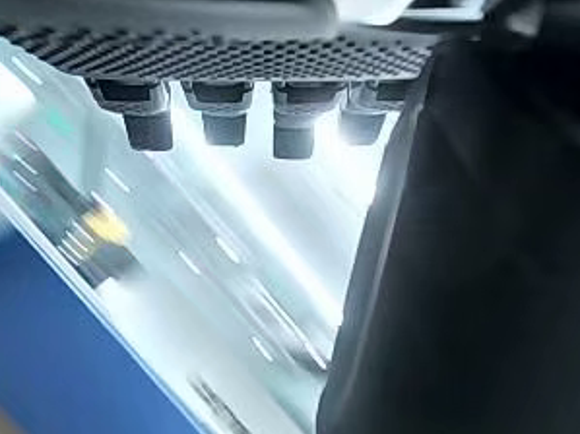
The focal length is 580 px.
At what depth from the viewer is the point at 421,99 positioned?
5.7 centimetres

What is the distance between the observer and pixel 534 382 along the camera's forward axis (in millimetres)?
53

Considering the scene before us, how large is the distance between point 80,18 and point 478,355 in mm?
51

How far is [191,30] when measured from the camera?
6.2 cm

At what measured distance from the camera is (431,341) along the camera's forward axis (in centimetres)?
5.7

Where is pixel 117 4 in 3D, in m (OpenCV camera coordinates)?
(-0.016, -0.020, 0.054)

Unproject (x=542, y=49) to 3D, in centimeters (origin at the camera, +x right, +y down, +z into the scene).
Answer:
(2.1, -1.4, 5.1)

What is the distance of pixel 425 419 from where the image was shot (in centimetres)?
5.9

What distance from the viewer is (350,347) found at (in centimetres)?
6.8

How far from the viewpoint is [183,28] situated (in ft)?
0.203

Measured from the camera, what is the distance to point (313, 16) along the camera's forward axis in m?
0.057

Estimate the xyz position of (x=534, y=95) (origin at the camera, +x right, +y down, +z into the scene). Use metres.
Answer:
(0.020, -0.010, 0.050)

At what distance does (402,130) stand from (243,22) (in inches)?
0.77

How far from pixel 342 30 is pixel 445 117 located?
15 millimetres

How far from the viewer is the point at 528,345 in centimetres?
5.3
